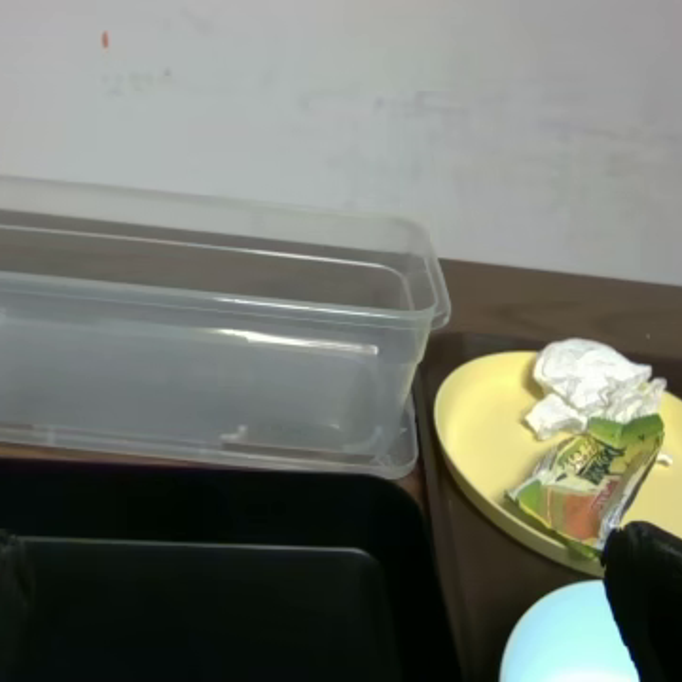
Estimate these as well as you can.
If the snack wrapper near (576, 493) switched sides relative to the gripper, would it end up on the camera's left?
Yes.
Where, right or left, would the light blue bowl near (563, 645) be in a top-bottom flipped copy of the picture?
Right.
